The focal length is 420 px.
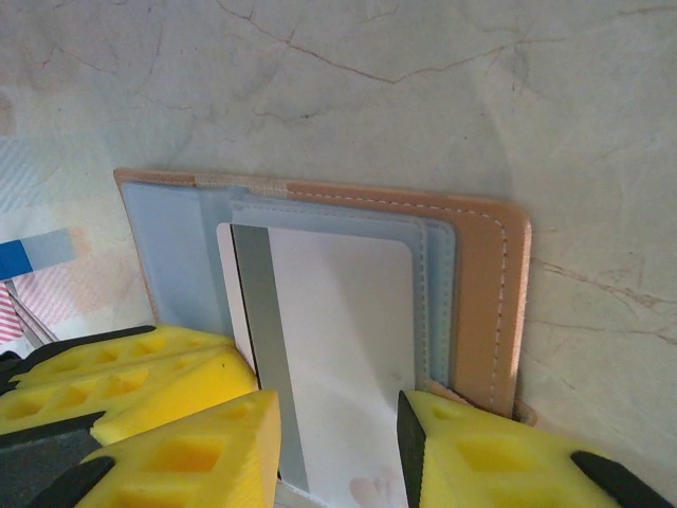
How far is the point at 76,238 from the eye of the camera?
258 millimetres

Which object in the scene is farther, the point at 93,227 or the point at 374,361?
the point at 93,227

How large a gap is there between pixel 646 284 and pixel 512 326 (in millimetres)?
22

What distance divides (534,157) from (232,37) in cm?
8.2

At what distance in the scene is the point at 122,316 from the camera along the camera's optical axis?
0.243 metres

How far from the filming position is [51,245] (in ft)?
1.009

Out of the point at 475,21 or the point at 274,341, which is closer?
the point at 475,21

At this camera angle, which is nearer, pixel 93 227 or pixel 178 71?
pixel 178 71

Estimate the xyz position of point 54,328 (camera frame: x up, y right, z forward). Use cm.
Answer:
(-7.2, -27.4, 40.4)

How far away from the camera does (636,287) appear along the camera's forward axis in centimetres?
6.3

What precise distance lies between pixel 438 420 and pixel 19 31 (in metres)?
0.268

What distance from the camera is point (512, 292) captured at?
0.246ft

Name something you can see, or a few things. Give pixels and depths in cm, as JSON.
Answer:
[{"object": "white credit card", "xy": [339, 318], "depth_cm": 9.8}]

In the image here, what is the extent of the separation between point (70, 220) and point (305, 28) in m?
0.228

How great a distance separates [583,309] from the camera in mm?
70

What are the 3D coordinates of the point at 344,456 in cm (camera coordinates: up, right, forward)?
(-5.6, 0.3, 11.4)

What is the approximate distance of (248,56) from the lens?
0.105 meters

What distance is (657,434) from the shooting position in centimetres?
6.8
